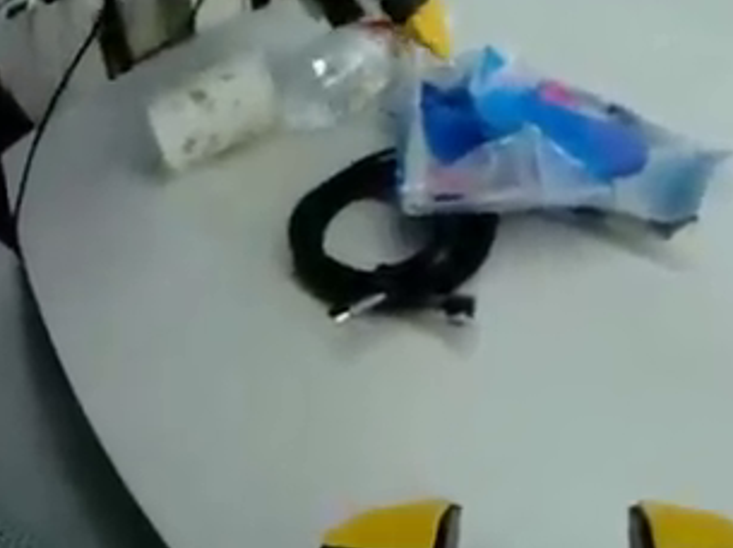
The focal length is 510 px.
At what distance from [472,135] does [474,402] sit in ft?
0.466

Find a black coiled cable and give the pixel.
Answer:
[388,241]

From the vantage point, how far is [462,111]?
0.920ft

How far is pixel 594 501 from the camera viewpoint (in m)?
0.155

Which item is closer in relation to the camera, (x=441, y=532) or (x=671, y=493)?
(x=441, y=532)

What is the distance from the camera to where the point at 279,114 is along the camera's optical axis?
372 millimetres

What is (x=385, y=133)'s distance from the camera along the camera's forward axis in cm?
33.2

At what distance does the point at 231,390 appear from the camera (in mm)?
214

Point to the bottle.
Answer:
(316, 78)

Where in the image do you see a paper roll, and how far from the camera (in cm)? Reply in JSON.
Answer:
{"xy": [205, 111], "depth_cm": 30.1}

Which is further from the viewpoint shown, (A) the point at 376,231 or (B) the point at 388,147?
(B) the point at 388,147

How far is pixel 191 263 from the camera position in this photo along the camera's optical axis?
0.894ft

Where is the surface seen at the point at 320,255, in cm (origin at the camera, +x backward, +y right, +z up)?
(-24.6, -2.2, 0.8)

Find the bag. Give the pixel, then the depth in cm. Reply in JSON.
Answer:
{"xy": [544, 145], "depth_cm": 20.8}

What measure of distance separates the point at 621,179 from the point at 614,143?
0.037m

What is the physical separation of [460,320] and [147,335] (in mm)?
157

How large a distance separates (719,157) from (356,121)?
0.803 feet

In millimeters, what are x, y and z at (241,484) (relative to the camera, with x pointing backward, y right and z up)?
(-184, -53, -79)

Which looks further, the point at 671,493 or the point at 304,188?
the point at 304,188

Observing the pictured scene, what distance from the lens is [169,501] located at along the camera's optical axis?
18.2cm

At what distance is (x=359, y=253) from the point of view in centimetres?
25.7
